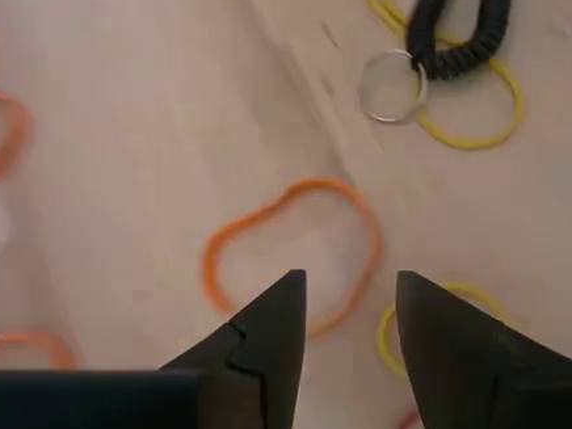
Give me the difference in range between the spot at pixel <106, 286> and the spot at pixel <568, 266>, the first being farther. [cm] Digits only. 4.9
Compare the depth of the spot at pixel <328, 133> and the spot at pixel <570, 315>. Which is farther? spot at pixel <328, 133>
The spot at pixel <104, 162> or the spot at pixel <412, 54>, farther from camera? spot at pixel <104, 162>
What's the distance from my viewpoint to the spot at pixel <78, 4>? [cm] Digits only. 20.8
